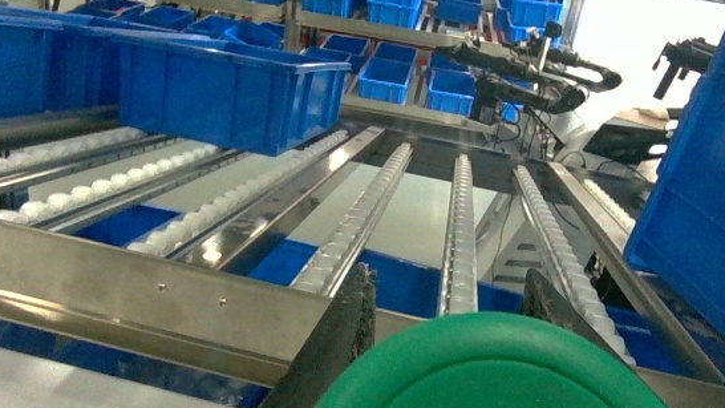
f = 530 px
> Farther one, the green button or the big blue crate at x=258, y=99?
The big blue crate is further away.
